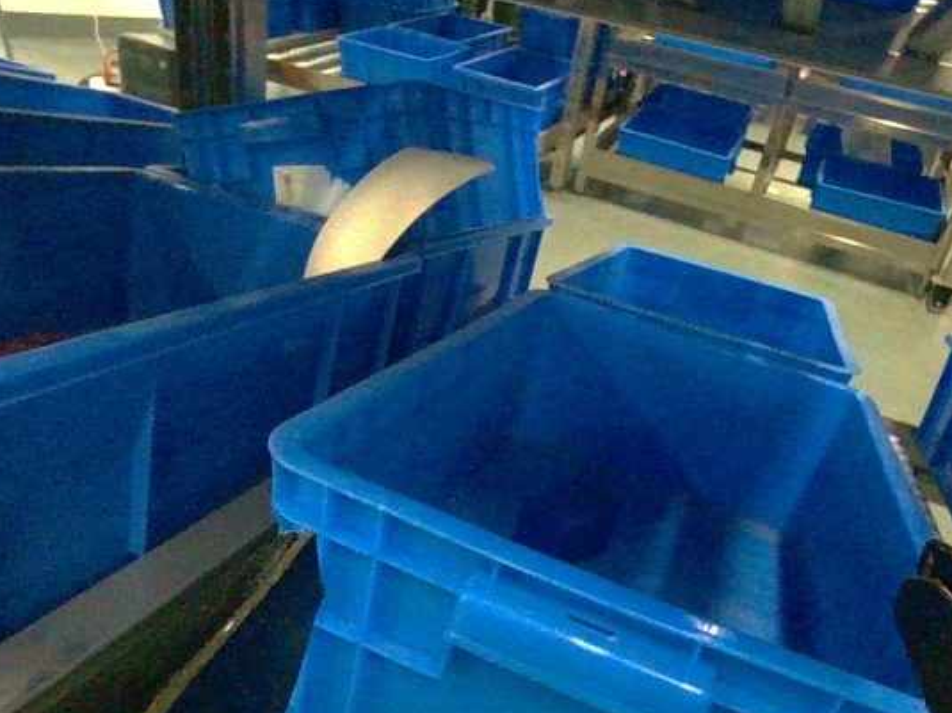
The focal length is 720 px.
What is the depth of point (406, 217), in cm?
65.3
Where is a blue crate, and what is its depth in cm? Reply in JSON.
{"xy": [776, 324], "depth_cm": 103.1}
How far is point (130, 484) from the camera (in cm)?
41.0
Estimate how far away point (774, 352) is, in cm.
66.6
